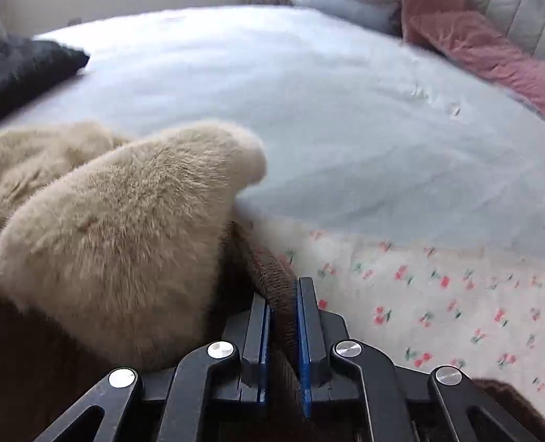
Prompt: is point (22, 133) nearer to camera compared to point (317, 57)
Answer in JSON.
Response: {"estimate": true}

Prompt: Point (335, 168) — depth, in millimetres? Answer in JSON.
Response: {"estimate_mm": 298}

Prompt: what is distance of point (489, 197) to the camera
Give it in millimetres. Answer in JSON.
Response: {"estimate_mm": 300}

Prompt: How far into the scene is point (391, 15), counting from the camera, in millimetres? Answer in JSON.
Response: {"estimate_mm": 961}

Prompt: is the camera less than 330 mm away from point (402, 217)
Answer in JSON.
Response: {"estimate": true}

